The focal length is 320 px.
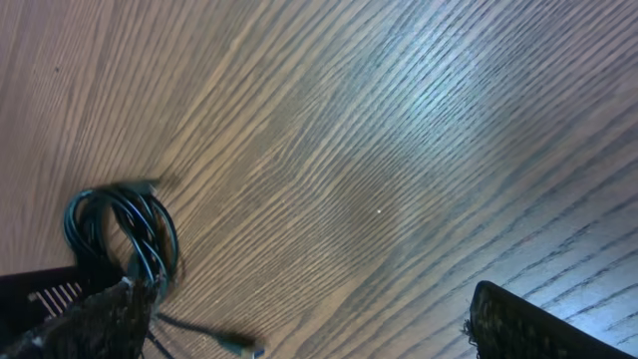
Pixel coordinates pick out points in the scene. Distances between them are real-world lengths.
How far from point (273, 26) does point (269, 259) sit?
153mm

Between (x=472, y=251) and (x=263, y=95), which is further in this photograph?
(x=263, y=95)

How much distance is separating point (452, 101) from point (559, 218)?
0.074 m

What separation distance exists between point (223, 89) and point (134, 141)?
107 millimetres

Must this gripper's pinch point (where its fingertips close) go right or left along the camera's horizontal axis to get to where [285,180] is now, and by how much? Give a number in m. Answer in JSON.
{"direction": "left", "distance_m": 0.019}

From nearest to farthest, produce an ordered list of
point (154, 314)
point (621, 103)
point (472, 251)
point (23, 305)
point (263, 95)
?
point (621, 103) → point (472, 251) → point (263, 95) → point (23, 305) → point (154, 314)

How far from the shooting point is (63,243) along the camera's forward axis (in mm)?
349

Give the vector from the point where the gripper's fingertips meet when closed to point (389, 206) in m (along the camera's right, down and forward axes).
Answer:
(0.042, -0.018, 0.088)

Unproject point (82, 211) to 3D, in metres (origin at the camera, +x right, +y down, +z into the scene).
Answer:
(-0.231, 0.034, 0.316)

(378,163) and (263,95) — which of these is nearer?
(378,163)

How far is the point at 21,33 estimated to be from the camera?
0.315 m

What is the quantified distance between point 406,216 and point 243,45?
0.479 feet

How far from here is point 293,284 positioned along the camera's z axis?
0.223 m

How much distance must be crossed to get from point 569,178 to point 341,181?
11.1cm

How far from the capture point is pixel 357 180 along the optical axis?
7.44 inches

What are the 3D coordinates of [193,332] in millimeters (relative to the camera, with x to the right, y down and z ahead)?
(-106, 134, 278)

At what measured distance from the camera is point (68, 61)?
290 millimetres

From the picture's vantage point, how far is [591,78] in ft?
0.443

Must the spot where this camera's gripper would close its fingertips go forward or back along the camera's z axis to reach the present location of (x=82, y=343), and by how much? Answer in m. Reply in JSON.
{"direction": "back", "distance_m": 0.029}

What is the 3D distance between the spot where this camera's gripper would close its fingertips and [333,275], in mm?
116

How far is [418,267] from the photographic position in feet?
0.597

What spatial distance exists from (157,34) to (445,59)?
20.3cm

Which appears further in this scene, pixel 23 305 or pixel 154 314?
pixel 154 314

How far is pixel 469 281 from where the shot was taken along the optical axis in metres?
0.171

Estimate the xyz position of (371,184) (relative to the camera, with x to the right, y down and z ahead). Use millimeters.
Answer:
(32, 4, 186)

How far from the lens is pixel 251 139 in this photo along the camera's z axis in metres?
0.216

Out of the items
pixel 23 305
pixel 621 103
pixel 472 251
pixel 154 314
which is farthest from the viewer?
pixel 154 314
